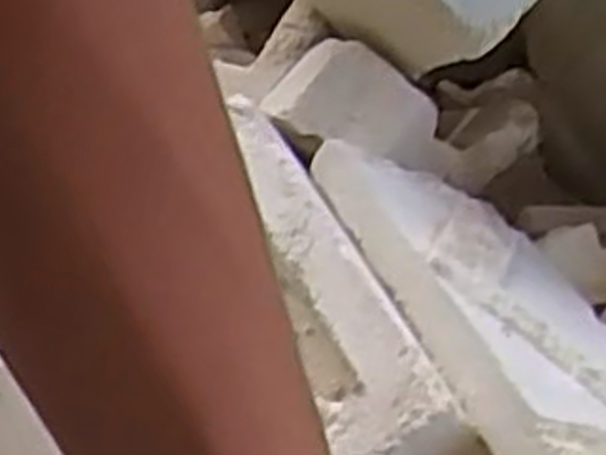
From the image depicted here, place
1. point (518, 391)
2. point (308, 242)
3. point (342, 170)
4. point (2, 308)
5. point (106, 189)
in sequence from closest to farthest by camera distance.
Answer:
point (106, 189) → point (2, 308) → point (518, 391) → point (308, 242) → point (342, 170)

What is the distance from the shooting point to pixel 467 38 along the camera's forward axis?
0.502 meters

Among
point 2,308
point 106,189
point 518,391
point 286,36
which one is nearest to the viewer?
point 106,189

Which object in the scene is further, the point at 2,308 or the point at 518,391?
the point at 518,391

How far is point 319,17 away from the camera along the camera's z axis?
0.568 meters

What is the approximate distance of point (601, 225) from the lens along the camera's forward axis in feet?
1.828

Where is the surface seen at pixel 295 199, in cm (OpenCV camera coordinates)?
(-0.3, -1.0, 44.6)

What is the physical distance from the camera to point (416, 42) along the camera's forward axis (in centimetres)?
53.0

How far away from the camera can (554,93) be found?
0.588 metres

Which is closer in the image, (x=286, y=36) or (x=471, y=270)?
(x=471, y=270)

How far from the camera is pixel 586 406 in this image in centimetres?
40.0

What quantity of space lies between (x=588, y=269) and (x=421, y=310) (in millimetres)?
134

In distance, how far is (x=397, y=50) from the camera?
1.779 ft

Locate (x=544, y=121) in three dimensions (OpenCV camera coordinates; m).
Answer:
(0.118, -0.052, 0.602)

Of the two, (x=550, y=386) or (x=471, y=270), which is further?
(x=471, y=270)

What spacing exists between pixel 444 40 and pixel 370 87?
41 millimetres

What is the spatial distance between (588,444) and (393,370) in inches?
2.49

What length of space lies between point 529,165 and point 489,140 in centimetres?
4.3

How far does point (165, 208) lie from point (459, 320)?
0.208 metres

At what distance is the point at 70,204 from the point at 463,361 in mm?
208

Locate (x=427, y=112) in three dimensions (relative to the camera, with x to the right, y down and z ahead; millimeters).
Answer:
(57, -53, 557)

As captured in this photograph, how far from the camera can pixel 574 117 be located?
58.7 cm

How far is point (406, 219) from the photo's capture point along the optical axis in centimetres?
46.0
